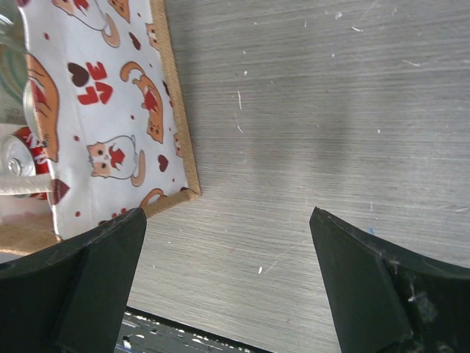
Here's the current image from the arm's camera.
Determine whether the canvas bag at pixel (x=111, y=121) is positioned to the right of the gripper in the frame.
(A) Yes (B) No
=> B
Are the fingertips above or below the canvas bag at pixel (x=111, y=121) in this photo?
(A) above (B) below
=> B
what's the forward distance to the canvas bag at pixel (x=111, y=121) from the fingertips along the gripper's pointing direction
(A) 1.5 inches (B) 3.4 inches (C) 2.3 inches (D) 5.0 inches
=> B
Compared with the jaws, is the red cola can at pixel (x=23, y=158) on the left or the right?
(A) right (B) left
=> B
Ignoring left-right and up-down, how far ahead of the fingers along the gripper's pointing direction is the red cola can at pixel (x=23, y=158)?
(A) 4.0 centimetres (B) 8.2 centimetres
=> B
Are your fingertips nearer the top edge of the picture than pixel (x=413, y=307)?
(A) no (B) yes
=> B
